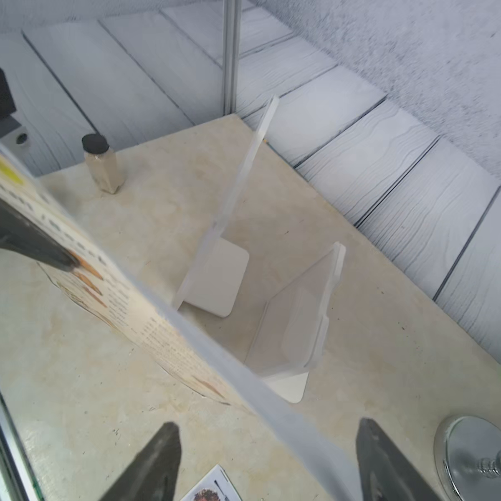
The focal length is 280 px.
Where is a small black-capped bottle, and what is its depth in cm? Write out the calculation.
Location: (101, 167)
Edges: (88, 169), (116, 157)
Span in the image = √((116 - 88)² + (169 - 157)²) = 30 px
Physical span ≈ 6.0 cm
Depth = focal length × physical span / span in the image = 280 × 6.0 / 30 = 56.0 cm
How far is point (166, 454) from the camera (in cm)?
8.9
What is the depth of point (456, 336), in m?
0.560
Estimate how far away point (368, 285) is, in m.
0.583
